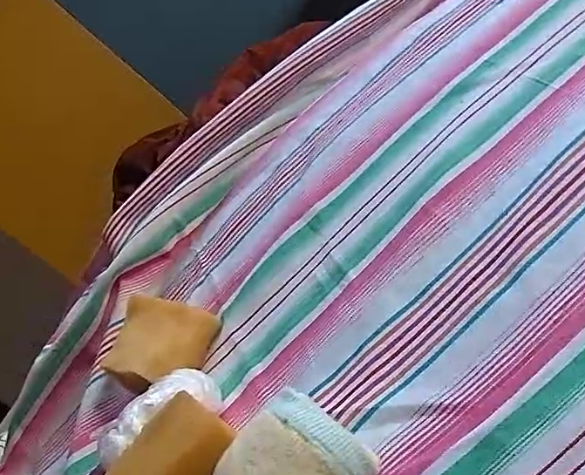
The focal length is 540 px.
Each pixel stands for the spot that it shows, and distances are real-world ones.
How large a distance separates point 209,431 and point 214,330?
0.10 meters

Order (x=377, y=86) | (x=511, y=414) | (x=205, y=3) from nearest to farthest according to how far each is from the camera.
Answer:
(x=511, y=414) → (x=377, y=86) → (x=205, y=3)

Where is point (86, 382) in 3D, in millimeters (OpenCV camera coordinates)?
(-173, 111, 409)

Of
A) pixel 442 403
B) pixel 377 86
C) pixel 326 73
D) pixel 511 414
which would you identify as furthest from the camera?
pixel 326 73

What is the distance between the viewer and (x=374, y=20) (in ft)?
1.51

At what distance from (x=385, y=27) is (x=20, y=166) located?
0.70 metres

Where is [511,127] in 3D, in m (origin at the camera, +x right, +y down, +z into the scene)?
(0.111, -0.062, 0.261)

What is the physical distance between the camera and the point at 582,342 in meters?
0.17

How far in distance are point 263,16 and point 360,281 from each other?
2.293 feet

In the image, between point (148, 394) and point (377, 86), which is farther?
point (377, 86)

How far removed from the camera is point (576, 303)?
0.18m

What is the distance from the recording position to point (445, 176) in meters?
0.27

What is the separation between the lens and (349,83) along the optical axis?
39.7 centimetres

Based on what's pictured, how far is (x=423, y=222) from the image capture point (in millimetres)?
259

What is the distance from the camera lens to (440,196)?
0.26 metres

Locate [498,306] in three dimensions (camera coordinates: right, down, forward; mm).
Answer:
(83, 26, 205)

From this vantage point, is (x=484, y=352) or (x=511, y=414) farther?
(x=484, y=352)

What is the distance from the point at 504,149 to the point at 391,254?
0.262 feet

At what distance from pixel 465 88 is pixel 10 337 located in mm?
1020

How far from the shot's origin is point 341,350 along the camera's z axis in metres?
0.25

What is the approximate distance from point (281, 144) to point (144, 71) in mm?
543

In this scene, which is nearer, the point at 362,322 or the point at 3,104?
the point at 362,322

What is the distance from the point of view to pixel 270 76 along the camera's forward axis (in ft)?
1.49
